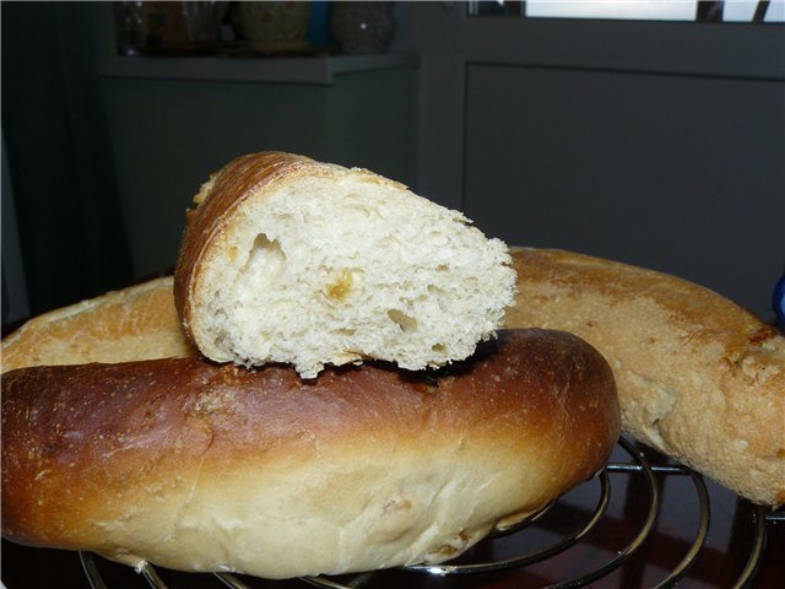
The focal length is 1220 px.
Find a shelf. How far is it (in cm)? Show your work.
Pixel: (250, 68)
Opposite edges: (98, 70), (417, 63)
Apparent size = sqrt((417 - 98)^2 + (70 - 63)^2) = 319 px
Actual size: about 42.0 cm
Depth = focal length * actual size / apparent size = 1220 * 42.0 / 319 = 160.6 cm
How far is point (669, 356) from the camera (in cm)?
82.2
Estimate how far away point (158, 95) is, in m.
1.739
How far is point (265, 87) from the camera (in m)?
1.616
